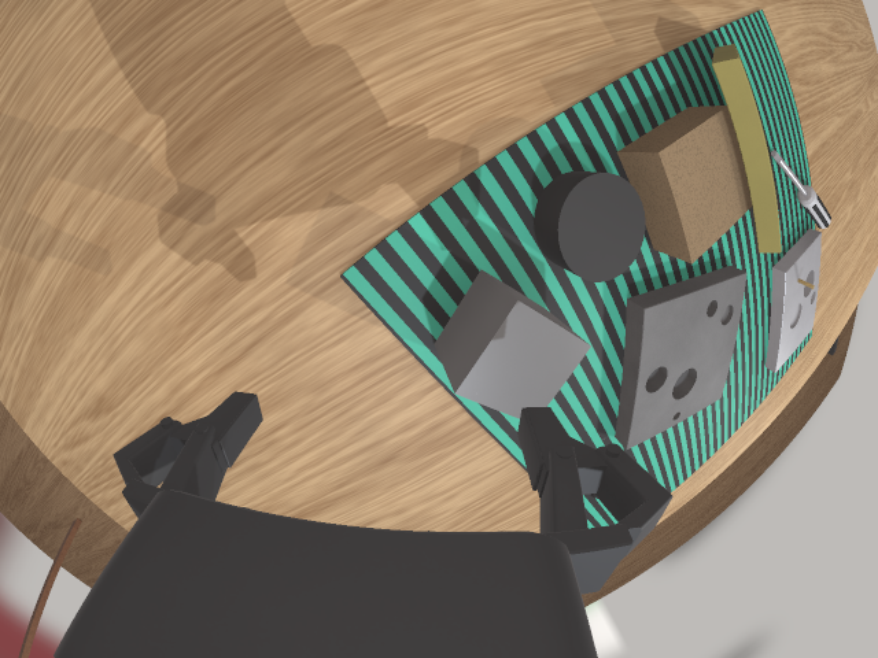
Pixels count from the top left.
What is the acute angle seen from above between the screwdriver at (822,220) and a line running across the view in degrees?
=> 13
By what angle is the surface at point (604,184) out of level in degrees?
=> 0
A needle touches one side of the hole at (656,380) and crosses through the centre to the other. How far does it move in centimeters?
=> 2.1
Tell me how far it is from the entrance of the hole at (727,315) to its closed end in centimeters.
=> 0.4
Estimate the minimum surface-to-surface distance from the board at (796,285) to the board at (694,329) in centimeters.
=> 8.2
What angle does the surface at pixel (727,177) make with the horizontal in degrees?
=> 0
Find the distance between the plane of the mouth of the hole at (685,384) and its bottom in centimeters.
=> 1.0
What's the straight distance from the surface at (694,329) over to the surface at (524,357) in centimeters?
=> 15.2
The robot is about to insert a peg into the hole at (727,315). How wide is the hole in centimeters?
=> 1.6
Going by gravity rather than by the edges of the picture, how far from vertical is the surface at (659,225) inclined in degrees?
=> 0
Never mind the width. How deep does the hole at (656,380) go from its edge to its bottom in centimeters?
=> 1.0
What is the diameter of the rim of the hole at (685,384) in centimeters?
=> 2.8
